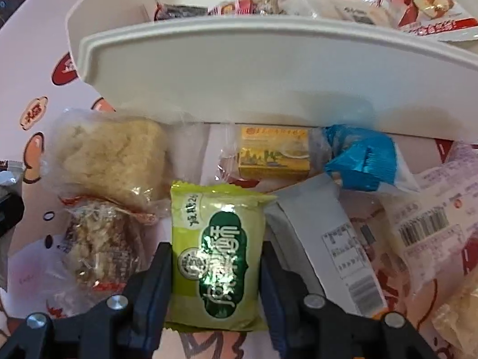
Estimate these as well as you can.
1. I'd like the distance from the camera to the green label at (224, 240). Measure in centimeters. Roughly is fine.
approx. 11 cm
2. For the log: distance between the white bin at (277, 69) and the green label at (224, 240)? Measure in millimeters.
approx. 84 mm
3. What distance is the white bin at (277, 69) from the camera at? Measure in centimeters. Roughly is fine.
approx. 12 cm
